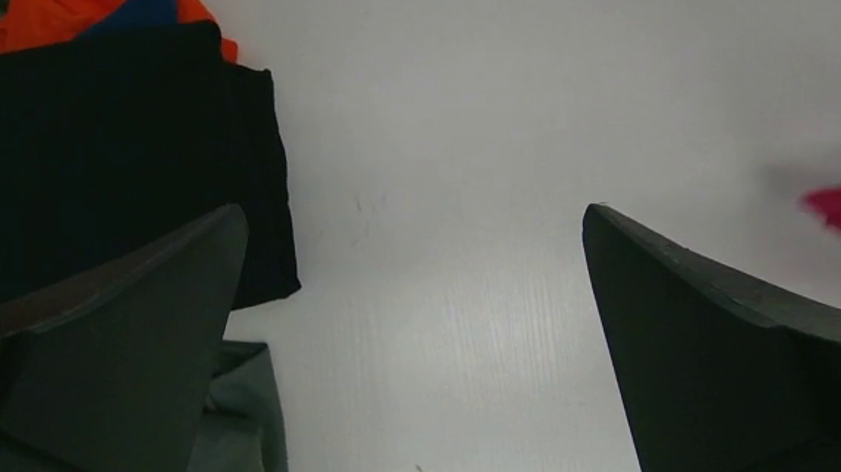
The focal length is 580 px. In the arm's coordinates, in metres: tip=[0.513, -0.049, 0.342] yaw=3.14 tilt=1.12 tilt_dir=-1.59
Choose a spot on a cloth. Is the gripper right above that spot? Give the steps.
Cloth: at (92, 145)
Where the gripper would land: (399, 267)
Offset right in the picture ≈ -0.212 m
Offset up in the picture ≈ 0.079 m
Picture right, in the arm's axes = (cos(yaw), sin(yaw)) = (cos(3.14), sin(3.14)) = (-1.000, 0.002)
Picture up, in the arm's axes = (-sin(yaw), cos(yaw)) = (-0.002, -1.000)
Move = offset right * picture right + offset up * picture up = -0.212 * (-1.000, 0.002) + 0.079 * (-0.002, -1.000) = (0.212, -0.079) m
New position = tip + move = (0.513, -0.049) + (0.212, -0.079) = (0.725, -0.128) m
Length of the move = sqrt(0.212^2 + (-0.079)^2) = 0.226 m
Lined up (within 0.02 m)? 0.226 >= 0.02, so no
